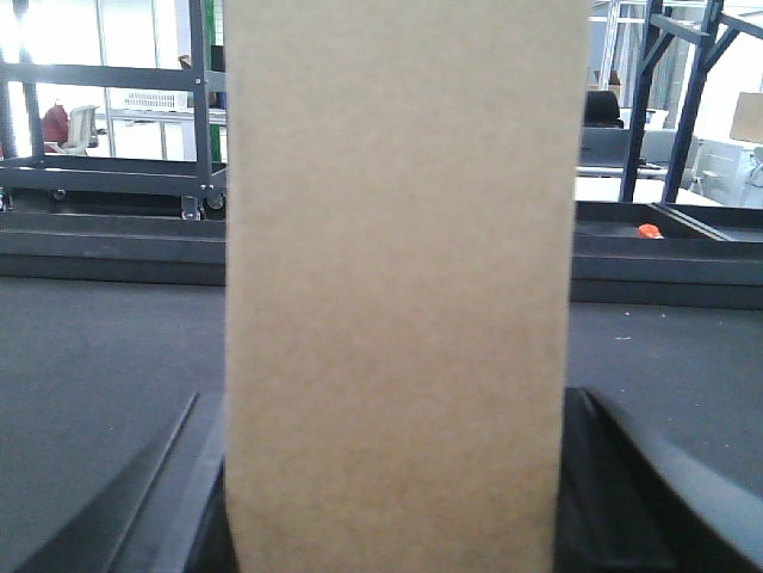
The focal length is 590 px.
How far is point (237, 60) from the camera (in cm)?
8.2
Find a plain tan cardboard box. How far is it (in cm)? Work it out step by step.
Location: (403, 130)
Edge pixels: (229, 286), (566, 286)
Apparent size = 566 - 229 = 337 px
Real size ≈ 4.9 cm
Depth = focal length · real size / apparent size = 590 · 4.9 / 337 = 8.6 cm
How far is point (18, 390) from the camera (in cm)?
65.6
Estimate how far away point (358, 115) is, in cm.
8.3
